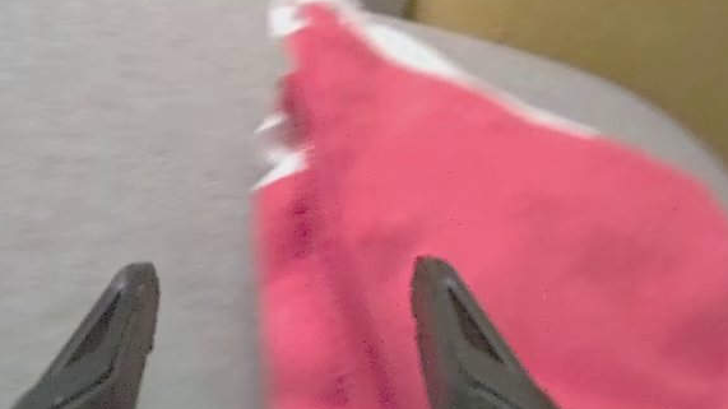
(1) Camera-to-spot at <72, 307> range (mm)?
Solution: 134
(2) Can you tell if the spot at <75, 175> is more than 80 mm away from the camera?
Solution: Yes
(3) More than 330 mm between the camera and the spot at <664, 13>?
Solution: Yes
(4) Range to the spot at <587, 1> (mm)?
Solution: 418
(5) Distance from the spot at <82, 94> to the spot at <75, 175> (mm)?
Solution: 36
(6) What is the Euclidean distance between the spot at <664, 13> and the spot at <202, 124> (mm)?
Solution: 342
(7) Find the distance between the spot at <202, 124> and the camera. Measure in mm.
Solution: 193
